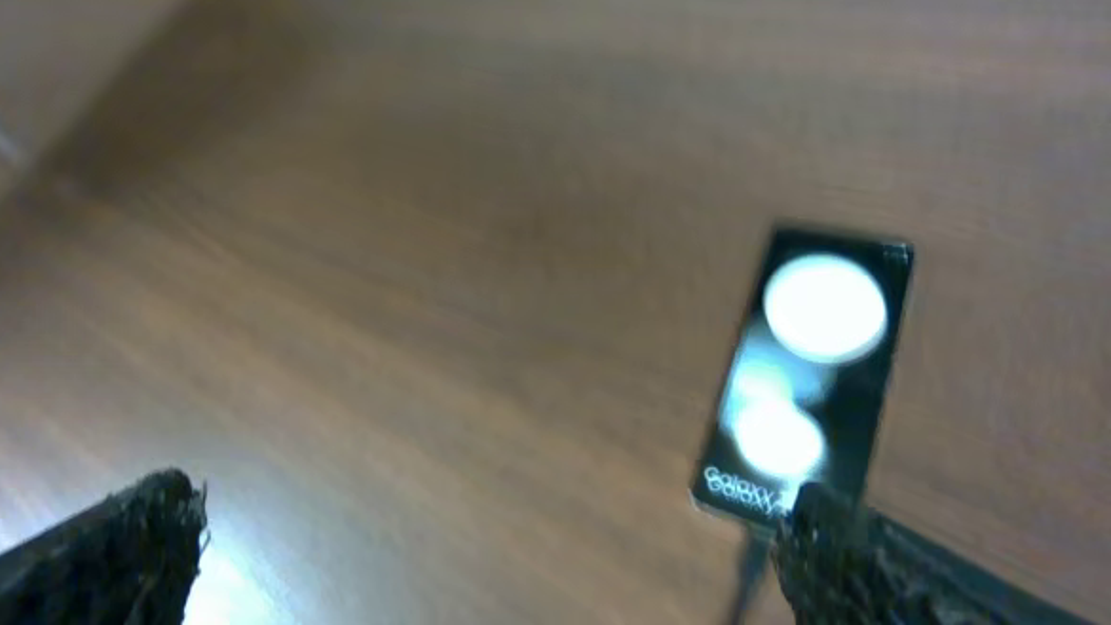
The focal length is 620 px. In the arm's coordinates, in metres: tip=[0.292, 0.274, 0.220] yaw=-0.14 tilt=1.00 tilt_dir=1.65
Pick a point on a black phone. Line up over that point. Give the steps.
Black phone: at (800, 396)
Going straight down, the gripper lands at: (662, 601)
Gap right in the picture: about 0.078 m
Gap up in the picture: about 0.088 m
Picture right, in the arm's axes = (cos(yaw), sin(yaw)) = (cos(-0.14), sin(-0.14)) = (0.990, -0.140)
Picture up, in the arm's axes = (-sin(yaw), cos(yaw)) = (0.140, 0.990)
Move = gap right * picture right + gap up * picture up = 0.078 * (0.990, -0.140) + 0.088 * (0.140, 0.990) = (0.090, 0.076) m
New position = tip + move = (0.292, 0.274) + (0.090, 0.076) = (0.382, 0.350) m
Distance to move = sqrt(0.090^2 + 0.076^2) = 0.118 m
Already lined up (within 0.02 m)? 0.118 >= 0.02, so no
